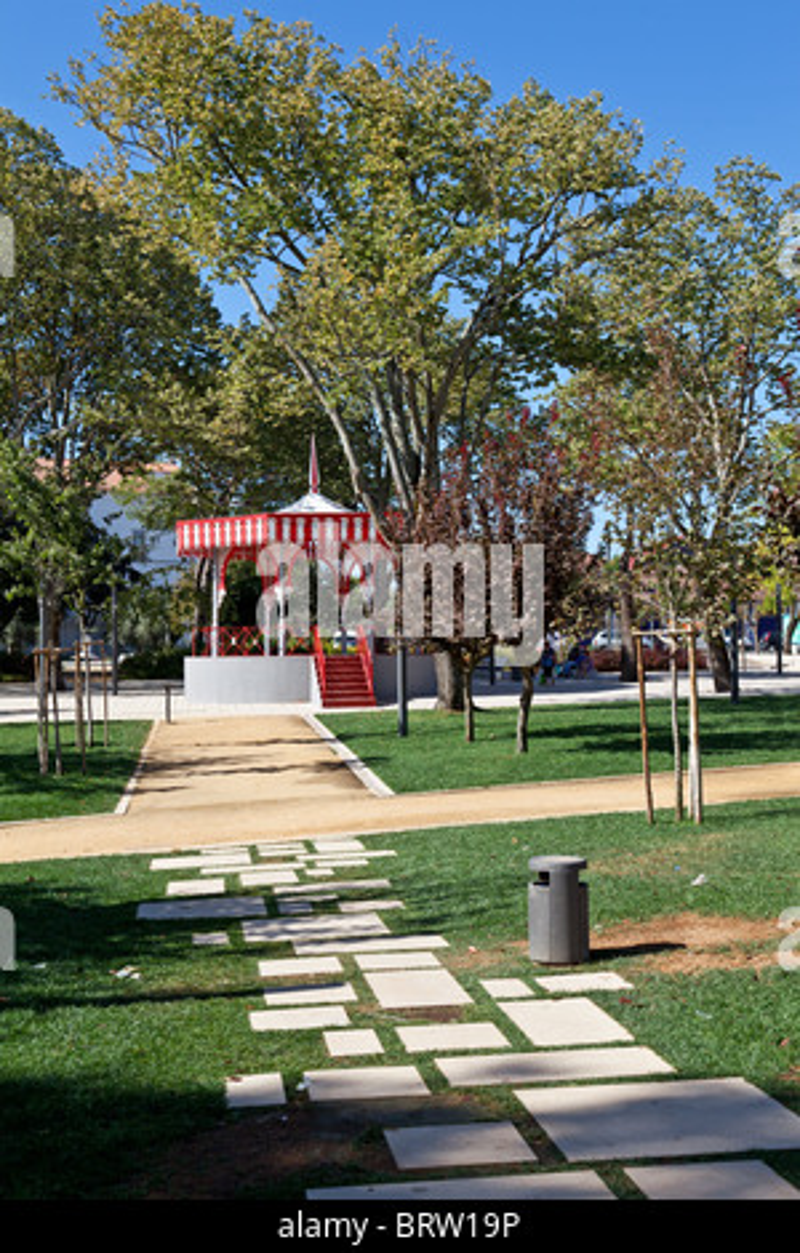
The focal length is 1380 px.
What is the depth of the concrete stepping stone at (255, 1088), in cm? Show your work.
Opposite edges: (224, 1094), (284, 1089)
Physical size ~ 29.1 cm
Size in pixels = sqrt((284 - 224)**2 + (1094 - 1089)**2) = 60 px
Distance = focal length * physical size / size in pixels = 1380 * 29.1 / 60 = 669.3 cm
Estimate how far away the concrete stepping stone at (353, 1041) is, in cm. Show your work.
Opposite edges: (325, 1044), (380, 1042)
Physical size ~ 30.2 cm
Size in pixels = sqrt((380 - 325)**2 + (1044 - 1042)**2) = 55 px
Distance = focal length * physical size / size in pixels = 1380 * 30.2 / 55 = 757.7 cm
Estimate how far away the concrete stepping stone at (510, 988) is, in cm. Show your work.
Opposite edges: (484, 990), (531, 988)
Physical size ~ 29.4 cm
Size in pixels = sqrt((531 - 484)**2 + (990 - 988)**2) = 47 px
Distance = focal length * physical size / size in pixels = 1380 * 29.4 / 47 = 863.2 cm
